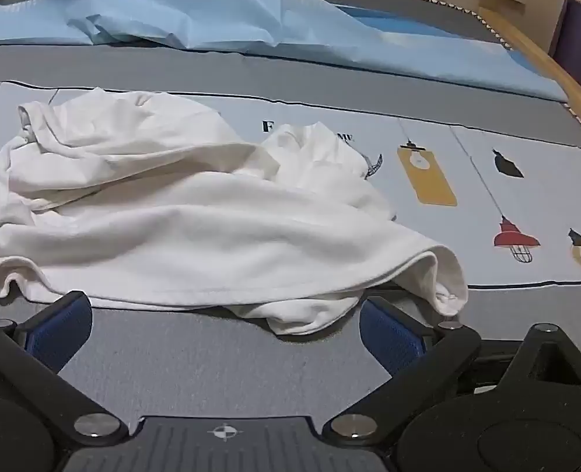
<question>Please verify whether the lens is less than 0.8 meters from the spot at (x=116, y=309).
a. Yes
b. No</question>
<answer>a</answer>
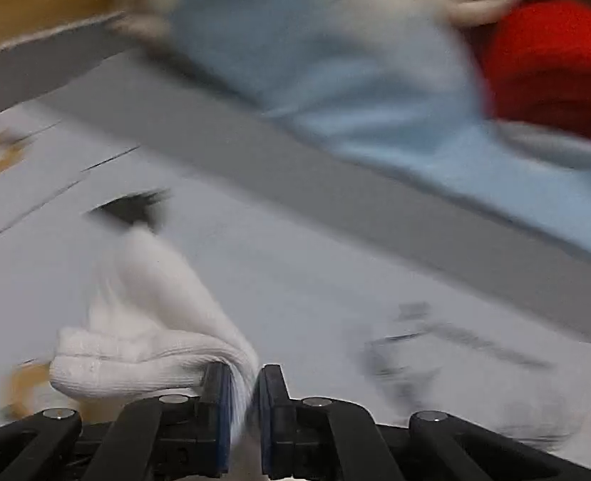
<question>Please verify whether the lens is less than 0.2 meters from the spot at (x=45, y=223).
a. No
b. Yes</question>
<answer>a</answer>
